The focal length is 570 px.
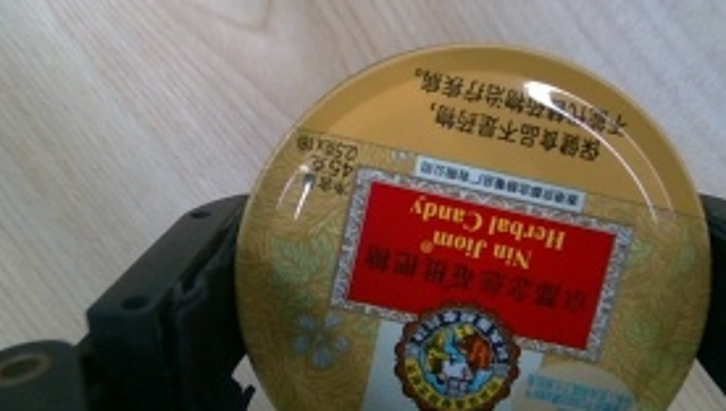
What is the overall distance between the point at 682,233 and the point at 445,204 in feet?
0.107

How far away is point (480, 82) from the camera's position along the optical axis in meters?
0.074

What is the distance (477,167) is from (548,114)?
0.039 ft

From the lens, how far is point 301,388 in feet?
0.271

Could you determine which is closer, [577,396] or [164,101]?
[577,396]

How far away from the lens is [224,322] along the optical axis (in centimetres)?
8.1

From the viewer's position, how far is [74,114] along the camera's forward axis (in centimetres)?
13.3

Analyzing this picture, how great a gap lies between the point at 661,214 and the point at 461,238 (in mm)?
27

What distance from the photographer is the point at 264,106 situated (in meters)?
0.128

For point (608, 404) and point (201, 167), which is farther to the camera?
point (201, 167)

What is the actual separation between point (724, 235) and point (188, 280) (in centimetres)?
7.3

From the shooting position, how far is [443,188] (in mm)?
76

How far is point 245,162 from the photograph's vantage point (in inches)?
5.12

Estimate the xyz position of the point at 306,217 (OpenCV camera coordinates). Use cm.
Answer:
(-0.8, 0.2, 7.9)

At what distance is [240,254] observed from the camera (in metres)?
0.082

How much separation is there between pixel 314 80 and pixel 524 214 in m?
0.066

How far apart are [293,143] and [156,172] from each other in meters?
0.065

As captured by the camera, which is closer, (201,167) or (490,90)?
(490,90)

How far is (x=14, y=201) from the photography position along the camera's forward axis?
136mm

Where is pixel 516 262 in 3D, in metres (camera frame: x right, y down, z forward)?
(0.021, 0.008, 0.077)

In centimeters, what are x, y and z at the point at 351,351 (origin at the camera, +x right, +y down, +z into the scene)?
(-0.1, 2.0, 8.1)
